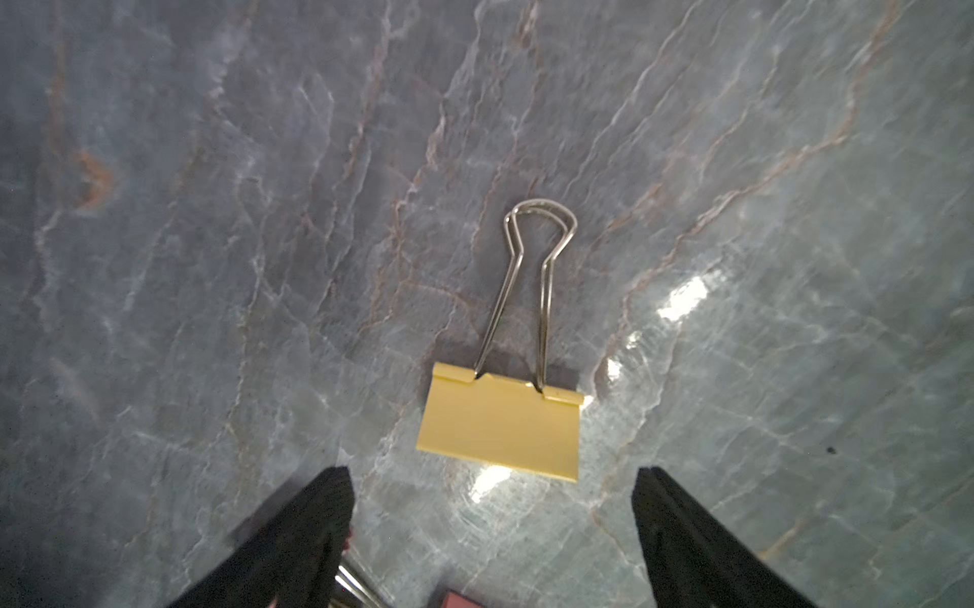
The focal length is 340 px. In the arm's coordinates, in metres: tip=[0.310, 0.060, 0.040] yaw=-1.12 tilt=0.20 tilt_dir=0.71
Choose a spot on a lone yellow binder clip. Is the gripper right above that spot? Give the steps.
Lone yellow binder clip: at (501, 421)
Spot straight below the gripper: (493, 463)
Offset right in the picture ≈ 0.003 m
Offset up in the picture ≈ 0.010 m
Picture right, in the arm's axes = (cos(yaw), sin(yaw)) = (cos(-1.12), sin(-1.12)) = (0.436, -0.900)
Picture up, in the arm's axes = (-sin(yaw), cos(yaw)) = (0.900, 0.436)
Move = offset right * picture right + offset up * picture up = 0.003 * (0.436, -0.900) + 0.010 * (0.900, 0.436) = (0.010, 0.002) m
Goal = tip + move = (0.310, 0.060) + (0.010, 0.002) = (0.320, 0.062) m
Length of the move = sqrt(0.010^2 + 0.002^2) = 0.010 m
Lined up (within 0.02 m)? 0.010 < 0.02, so yes
